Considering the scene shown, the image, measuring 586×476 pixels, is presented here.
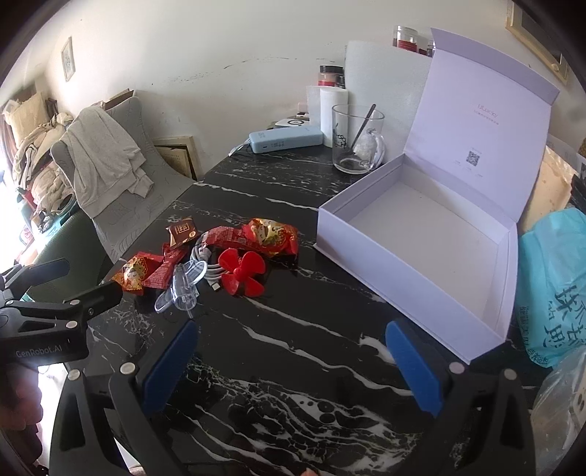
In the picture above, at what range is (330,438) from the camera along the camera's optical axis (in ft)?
0.441

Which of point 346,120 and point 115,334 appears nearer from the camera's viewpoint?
point 115,334

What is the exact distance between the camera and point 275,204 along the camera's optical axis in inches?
12.51

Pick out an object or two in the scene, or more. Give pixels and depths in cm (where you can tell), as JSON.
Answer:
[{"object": "blue plastic bag", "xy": [553, 286]}, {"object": "brown packet", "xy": [182, 232], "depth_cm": 26.9}, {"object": "coiled white cable", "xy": [206, 256]}, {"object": "red propeller", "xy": [243, 272], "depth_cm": 21.3}, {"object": "lavender box", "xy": [421, 234], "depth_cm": 26.8}, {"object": "cartoon couple", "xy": [133, 274], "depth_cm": 21.1}]

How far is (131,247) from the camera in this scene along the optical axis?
0.908 ft

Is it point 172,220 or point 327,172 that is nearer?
point 172,220

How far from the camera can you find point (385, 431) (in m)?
0.133

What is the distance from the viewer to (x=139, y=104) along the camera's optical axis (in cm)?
62.9

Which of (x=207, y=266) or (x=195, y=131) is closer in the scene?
(x=207, y=266)

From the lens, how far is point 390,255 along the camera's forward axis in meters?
0.180

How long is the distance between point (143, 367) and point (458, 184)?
40.2cm

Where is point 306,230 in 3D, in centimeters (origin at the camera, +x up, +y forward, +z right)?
(3.0, 28.2, 1.9)

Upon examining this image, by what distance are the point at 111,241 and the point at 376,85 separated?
90.5 centimetres

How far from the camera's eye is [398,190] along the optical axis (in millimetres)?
332

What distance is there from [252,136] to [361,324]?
415mm

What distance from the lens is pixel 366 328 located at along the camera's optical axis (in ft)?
0.648

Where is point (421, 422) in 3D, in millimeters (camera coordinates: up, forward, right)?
(-149, 132, 115)

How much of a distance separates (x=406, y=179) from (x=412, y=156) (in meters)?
0.044
